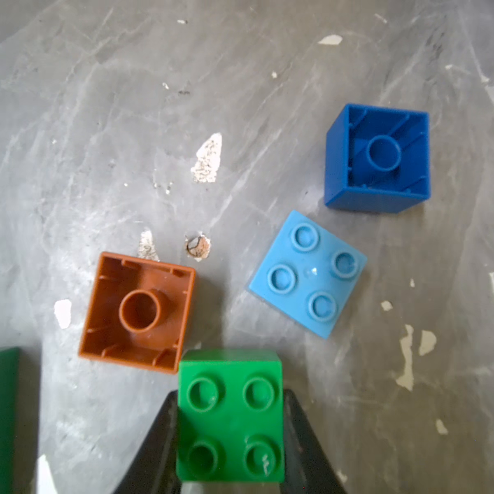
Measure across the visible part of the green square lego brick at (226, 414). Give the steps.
Actual size ≈ 3.1 cm
Opposite edges: (179, 414), (283, 416)
Size in pixels = √((283 - 179)² + (416 - 414)²) = 104 px
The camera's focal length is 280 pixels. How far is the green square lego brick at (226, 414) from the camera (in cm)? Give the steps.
Distance = focal length × actual size / size in pixels = 280 × 3.1 / 104 = 8.3 cm
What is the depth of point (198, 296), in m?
0.12
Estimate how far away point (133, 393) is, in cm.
10.8
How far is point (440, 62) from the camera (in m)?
0.14
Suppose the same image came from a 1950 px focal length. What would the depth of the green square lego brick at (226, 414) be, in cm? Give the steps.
Distance = focal length × actual size / size in pixels = 1950 × 3.1 / 104 = 58.1 cm
